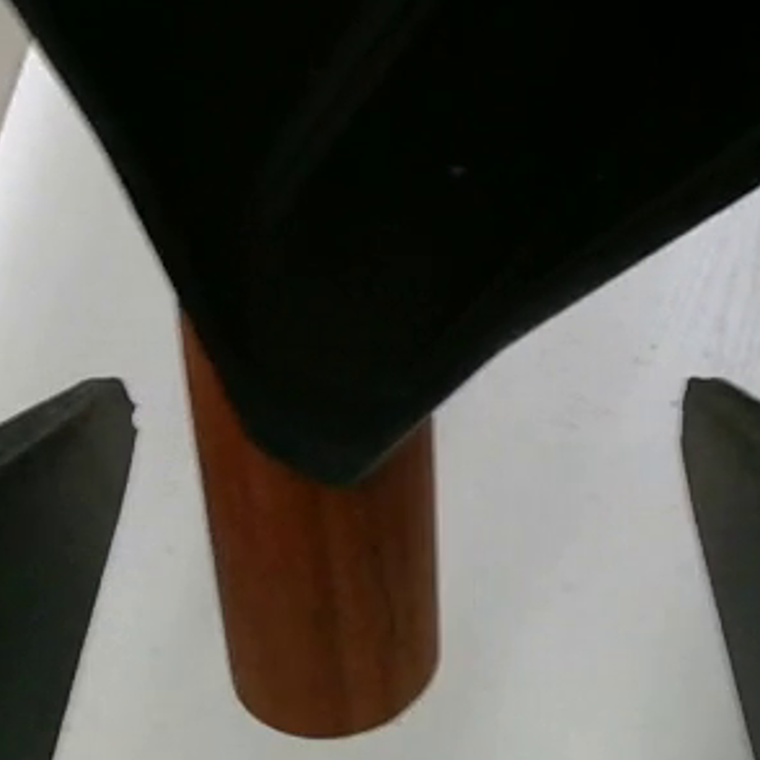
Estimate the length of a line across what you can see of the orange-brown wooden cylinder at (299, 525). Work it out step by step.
Physical span ≈ 2.8 cm
Opposite edges: (214, 536), (432, 510)
Apparent span = √((432 − 214)² + (536 − 510)²) = 220 px
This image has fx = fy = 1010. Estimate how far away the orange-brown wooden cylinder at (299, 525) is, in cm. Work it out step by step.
Depth = focal length × physical span ÷ apparent span = 1010 × 2.8 ÷ 220 = 12.9 cm
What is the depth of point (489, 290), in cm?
8.9
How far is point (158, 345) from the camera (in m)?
0.464
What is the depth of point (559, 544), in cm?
36.6
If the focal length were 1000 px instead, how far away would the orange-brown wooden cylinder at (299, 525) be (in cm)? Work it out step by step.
Depth = focal length × physical span ÷ apparent span = 1000 × 2.8 ÷ 220 = 12.7 cm
